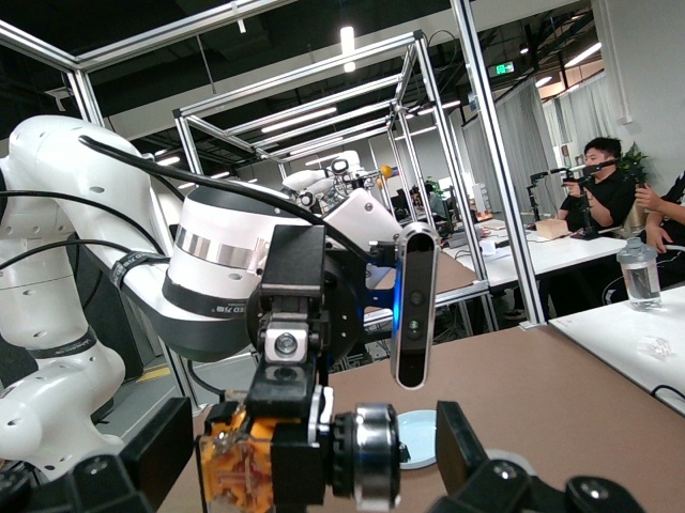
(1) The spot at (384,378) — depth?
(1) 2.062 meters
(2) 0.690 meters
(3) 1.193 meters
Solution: 3
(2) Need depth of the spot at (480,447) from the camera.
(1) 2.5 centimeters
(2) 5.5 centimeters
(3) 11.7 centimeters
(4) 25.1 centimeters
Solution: 3
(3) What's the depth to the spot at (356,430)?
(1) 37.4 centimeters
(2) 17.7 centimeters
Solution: 2
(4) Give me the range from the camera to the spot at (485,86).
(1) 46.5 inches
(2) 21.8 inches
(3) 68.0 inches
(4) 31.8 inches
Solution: 1
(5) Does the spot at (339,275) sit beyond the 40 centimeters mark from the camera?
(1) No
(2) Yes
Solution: 1
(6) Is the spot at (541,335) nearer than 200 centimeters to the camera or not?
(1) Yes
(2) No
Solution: 1
